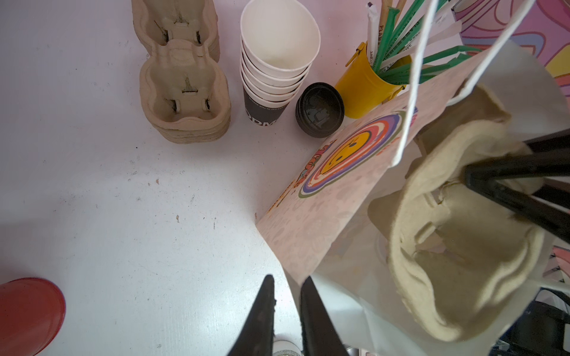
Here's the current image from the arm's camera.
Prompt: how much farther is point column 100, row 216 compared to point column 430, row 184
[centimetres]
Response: About 18.1 centimetres.

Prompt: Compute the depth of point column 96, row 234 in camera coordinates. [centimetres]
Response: About 28.5 centimetres.

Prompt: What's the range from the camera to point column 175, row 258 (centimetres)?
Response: About 30.4 centimetres.

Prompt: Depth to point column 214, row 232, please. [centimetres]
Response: About 32.4 centimetres.

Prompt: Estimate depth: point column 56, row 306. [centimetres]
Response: About 25.2 centimetres.

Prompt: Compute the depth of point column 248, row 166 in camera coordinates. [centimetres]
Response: About 35.6 centimetres.

